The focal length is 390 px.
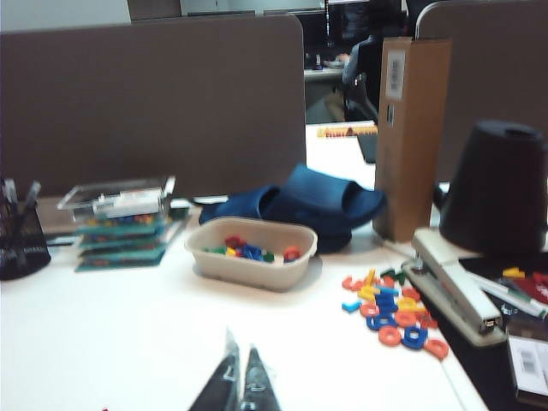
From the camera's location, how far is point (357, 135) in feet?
3.98

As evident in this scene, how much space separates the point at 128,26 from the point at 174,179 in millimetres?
261

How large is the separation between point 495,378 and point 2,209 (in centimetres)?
69.5

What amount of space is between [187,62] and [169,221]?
280 millimetres

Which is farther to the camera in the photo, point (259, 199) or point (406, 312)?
point (259, 199)

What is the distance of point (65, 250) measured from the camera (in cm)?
66.7

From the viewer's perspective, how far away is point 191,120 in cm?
71.8

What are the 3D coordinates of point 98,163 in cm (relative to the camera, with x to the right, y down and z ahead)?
(-34.4, -7.9, 74.8)

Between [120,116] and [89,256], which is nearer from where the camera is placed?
[89,256]

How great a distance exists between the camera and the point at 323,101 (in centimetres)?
359.0

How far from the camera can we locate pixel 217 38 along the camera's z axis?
2.164ft

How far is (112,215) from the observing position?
0.65m

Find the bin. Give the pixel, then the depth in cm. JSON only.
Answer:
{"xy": [250, 250], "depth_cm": 59.3}

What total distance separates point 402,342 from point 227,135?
0.48 meters

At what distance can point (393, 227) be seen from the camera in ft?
2.00

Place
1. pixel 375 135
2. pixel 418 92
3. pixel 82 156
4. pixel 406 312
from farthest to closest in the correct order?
pixel 375 135 → pixel 82 156 → pixel 418 92 → pixel 406 312

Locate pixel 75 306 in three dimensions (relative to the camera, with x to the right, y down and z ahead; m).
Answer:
(-0.269, 0.135, 0.519)

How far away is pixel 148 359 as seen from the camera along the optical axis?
42.3 cm
